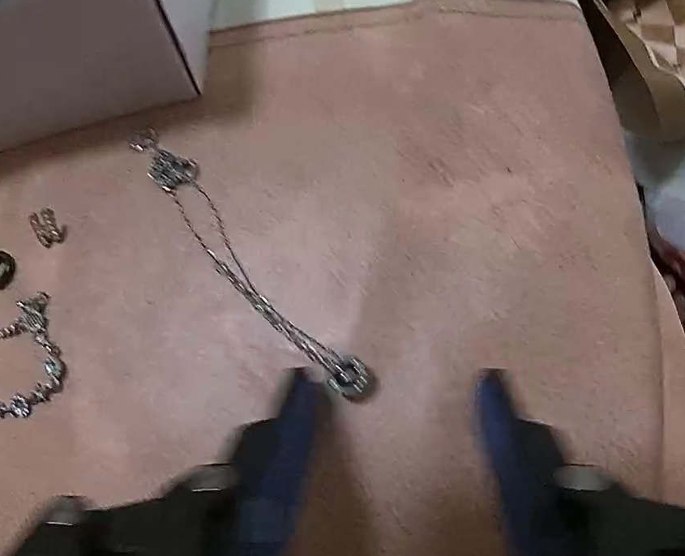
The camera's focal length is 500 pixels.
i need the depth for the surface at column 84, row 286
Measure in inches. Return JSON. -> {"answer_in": 5.8}
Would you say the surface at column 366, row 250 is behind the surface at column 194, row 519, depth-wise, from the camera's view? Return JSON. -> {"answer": true}
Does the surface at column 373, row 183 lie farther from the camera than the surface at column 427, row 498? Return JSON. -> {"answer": true}
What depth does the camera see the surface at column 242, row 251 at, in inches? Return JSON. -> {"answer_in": 5.8}
